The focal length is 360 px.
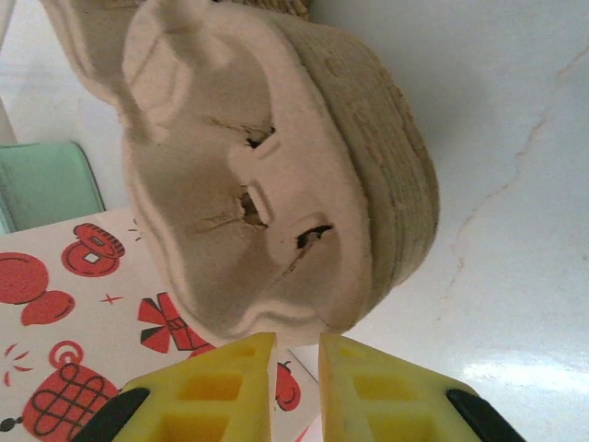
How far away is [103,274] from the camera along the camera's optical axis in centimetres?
23.3

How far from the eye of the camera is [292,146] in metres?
0.090

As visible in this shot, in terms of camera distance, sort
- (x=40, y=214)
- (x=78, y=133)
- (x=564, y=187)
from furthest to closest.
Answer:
1. (x=78, y=133)
2. (x=40, y=214)
3. (x=564, y=187)

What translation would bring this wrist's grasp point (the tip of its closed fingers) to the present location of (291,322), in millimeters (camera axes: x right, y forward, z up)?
(-2, 15, 3)

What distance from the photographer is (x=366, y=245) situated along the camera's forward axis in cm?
8.5

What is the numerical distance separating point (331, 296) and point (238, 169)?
8.7cm

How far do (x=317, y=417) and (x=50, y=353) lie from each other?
15.6cm

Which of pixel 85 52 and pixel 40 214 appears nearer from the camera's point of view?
pixel 85 52

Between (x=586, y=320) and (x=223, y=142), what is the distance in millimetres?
158

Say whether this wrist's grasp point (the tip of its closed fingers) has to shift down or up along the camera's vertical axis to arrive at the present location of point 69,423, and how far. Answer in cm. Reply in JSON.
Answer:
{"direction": "down", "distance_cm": 6.0}

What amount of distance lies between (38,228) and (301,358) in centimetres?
19.7

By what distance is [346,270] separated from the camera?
0.089 metres

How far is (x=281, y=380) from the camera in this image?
0.231 metres

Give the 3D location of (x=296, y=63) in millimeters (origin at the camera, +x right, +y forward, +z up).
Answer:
(1, 86, 37)

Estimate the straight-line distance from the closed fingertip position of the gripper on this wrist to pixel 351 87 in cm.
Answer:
7.0

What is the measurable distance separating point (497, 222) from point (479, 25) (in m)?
0.076

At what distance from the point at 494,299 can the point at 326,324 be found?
0.095m

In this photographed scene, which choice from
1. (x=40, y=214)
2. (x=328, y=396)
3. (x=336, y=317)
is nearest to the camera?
(x=328, y=396)

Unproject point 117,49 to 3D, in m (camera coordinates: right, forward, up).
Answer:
(-0.079, 0.161, 0.077)

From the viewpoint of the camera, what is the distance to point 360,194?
8.4 centimetres

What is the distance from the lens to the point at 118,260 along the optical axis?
0.247 m

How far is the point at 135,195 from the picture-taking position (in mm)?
154

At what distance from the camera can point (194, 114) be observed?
129mm

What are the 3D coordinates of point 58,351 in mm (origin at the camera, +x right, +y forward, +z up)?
(-122, 186, -68)

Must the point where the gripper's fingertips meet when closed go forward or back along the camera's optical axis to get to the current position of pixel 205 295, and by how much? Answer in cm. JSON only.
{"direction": "forward", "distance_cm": 5.6}

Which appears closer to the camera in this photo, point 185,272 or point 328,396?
point 328,396
